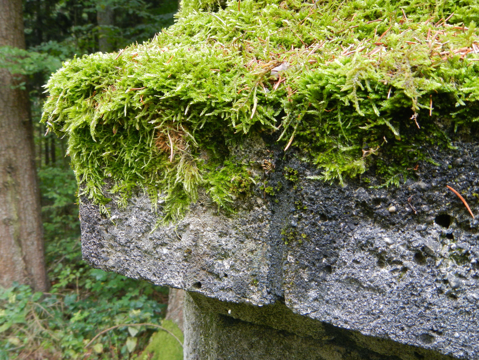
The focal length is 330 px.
**What distance is the brown pine needle on moss at 462,200 from the camera at? A rough figure will do.**
13 cm

